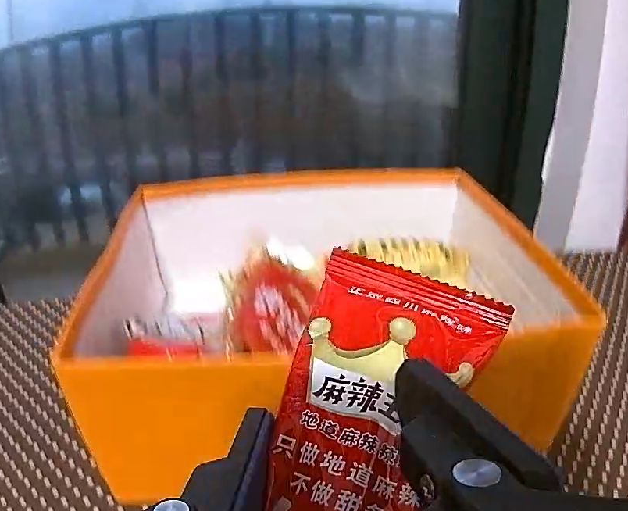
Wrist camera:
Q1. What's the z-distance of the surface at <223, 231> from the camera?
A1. 17.0 in

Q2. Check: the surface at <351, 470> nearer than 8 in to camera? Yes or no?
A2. yes

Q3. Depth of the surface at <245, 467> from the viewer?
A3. 3.3 in

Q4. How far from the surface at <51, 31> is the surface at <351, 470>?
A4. 24.8 in

